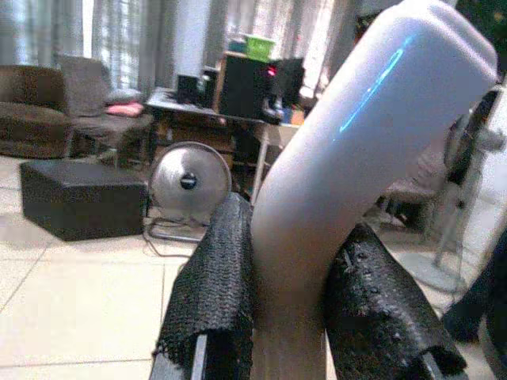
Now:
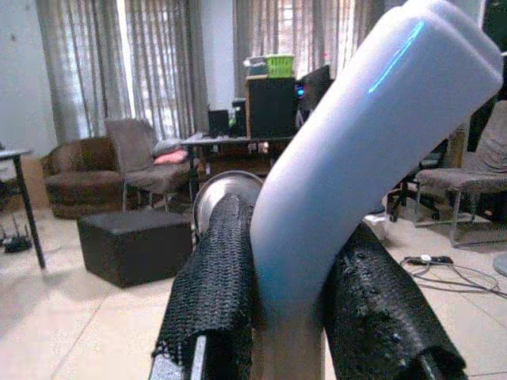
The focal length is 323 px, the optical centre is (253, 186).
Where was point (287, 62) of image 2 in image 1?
[266, 47]
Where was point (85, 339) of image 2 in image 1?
[26, 290]
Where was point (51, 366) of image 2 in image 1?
out of view
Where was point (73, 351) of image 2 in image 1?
[12, 300]
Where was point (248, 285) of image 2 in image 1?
on the gripper
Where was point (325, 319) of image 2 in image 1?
on the gripper
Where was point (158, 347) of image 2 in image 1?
on the gripper
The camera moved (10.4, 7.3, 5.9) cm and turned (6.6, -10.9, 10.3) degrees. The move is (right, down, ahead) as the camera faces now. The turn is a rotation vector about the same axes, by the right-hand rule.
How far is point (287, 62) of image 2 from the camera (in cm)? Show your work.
In image 1: (266, 47)
Lens distortion: small
Corrected for the turn = (266, 47) rotated by (-6.6, 10.9, -10.3) degrees = (305, 81)
Disparity in y = 81 − 62 = 19 px
Pixels from centre = 81 − 186 = -105 px
Depth = (focal length × move down − pixels from centre × move ahead) ÷ disparity = (323 × 7.3 − (-105) × 5.9) ÷ 19 = (2357.9 − (-619.5)) ÷ 19 = 2977.4 ÷ 19 = 156.7 cm
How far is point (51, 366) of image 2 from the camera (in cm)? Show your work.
In image 1: out of view, so can't triangulate
Depth by eye ≈ 101.1 cm
